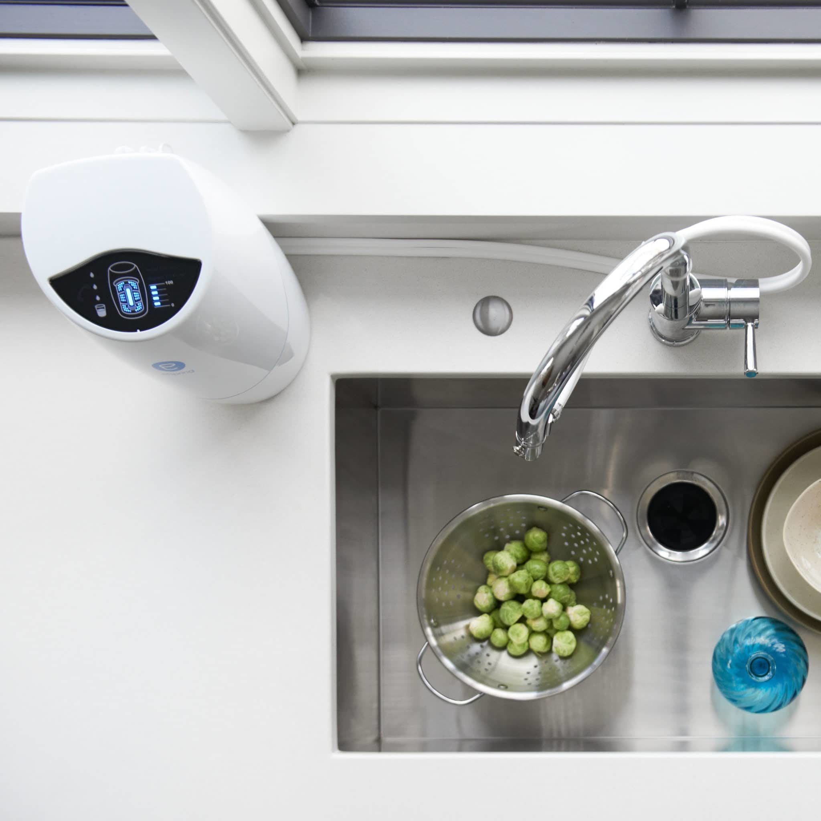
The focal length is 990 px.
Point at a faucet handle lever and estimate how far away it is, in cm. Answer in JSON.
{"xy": [749, 350], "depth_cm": 96.5}
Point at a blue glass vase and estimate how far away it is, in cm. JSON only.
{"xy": [760, 664], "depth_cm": 118.5}
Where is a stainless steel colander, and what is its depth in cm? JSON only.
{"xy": [470, 572], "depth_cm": 118.0}
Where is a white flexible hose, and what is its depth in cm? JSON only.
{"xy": [561, 253], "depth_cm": 104.6}
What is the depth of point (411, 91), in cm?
99.9
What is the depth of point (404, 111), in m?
0.996
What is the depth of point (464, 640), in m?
1.155
